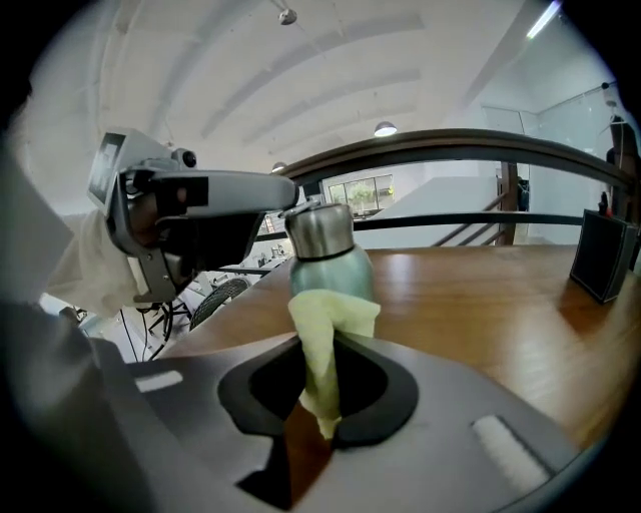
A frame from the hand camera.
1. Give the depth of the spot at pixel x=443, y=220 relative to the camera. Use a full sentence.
The scene depth at the spot at pixel x=443, y=220 is 35 cm.
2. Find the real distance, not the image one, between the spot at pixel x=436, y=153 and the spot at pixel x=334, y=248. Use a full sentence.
The distance of the spot at pixel x=436, y=153 from the spot at pixel x=334, y=248 is about 44 cm.
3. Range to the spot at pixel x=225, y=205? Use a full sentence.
Seen from the camera, the spot at pixel x=225, y=205 lies at a depth of 10 cm.
